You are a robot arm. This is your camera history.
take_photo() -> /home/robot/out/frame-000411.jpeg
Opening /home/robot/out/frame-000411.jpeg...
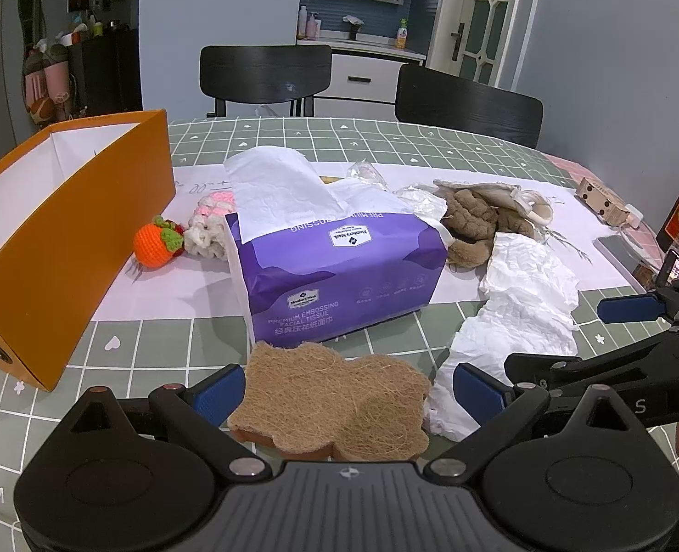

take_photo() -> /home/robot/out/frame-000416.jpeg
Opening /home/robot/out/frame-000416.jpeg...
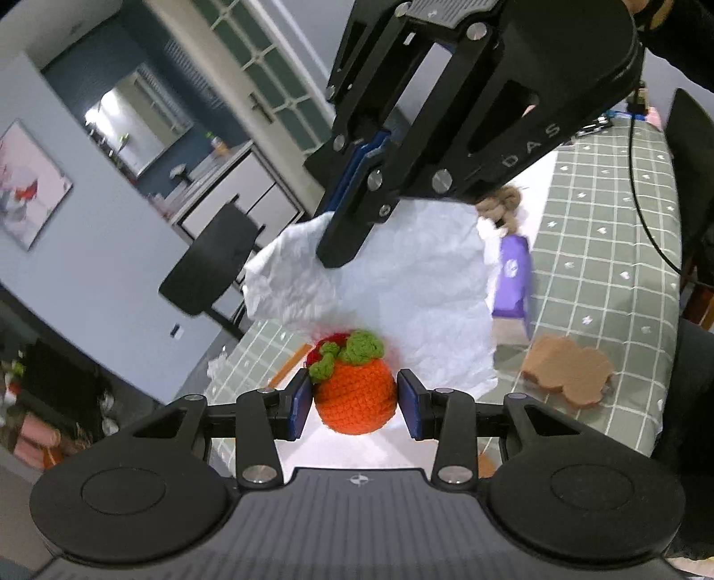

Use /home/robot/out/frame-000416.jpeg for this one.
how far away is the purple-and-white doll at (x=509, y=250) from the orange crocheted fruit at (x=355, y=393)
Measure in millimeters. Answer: 345 mm
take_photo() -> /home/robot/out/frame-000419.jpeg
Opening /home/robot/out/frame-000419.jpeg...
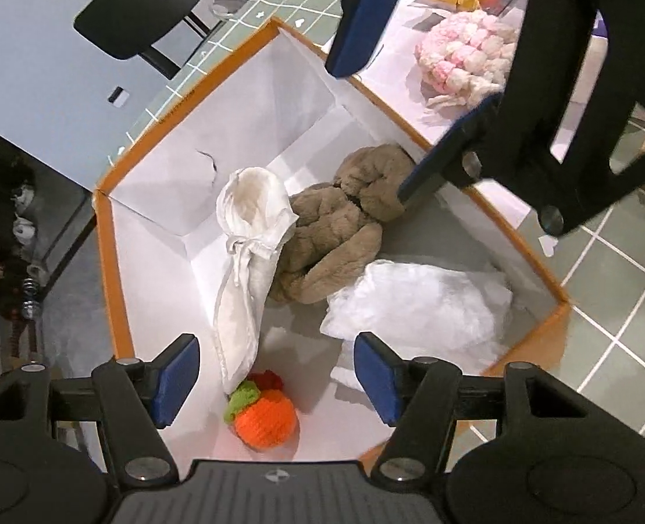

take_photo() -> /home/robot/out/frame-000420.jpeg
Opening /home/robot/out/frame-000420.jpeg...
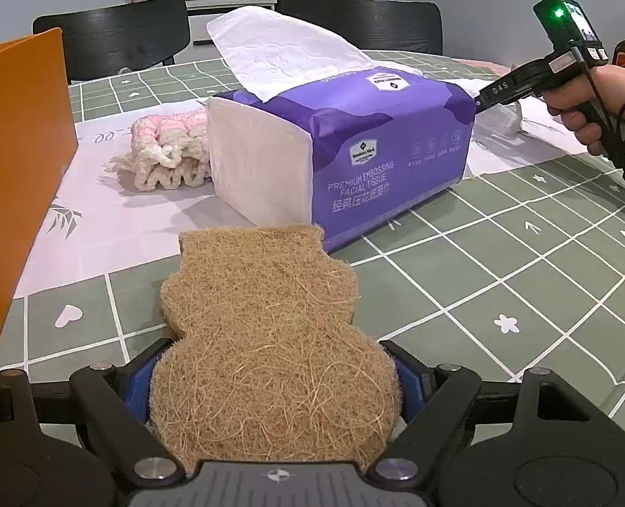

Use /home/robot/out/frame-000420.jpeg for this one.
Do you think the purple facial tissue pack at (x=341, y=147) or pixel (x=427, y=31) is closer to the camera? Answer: the purple facial tissue pack at (x=341, y=147)
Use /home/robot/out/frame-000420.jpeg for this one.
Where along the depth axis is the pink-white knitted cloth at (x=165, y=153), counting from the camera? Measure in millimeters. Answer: 248 mm
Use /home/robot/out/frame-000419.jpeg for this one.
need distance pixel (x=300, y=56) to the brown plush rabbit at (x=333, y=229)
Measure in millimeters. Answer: 160 mm
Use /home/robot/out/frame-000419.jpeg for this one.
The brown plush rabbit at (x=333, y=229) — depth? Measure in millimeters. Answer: 269 mm
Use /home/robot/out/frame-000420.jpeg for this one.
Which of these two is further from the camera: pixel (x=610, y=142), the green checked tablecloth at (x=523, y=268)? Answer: pixel (x=610, y=142)
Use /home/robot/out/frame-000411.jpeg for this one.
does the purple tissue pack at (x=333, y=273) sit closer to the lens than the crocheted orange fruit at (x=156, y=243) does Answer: yes
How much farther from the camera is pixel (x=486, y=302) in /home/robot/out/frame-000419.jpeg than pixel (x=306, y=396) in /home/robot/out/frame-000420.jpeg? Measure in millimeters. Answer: 123 mm
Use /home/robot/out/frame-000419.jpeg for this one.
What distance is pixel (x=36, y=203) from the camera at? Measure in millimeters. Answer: 2534 mm
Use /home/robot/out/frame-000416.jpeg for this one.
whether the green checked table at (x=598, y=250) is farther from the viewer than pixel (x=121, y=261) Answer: no
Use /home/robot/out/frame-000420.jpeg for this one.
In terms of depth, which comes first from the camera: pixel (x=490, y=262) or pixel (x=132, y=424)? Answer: pixel (x=132, y=424)
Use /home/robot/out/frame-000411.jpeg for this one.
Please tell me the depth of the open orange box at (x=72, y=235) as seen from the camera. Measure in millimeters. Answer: 200 mm
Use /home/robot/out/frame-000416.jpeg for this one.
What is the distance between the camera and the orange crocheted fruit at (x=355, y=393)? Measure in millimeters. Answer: 129 mm
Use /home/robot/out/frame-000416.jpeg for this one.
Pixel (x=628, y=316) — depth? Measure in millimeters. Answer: 324 mm
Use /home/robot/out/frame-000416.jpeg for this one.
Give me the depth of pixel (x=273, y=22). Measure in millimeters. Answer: 987 mm
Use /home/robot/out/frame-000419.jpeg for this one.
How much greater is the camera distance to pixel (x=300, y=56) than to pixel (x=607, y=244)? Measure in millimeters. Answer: 95 mm
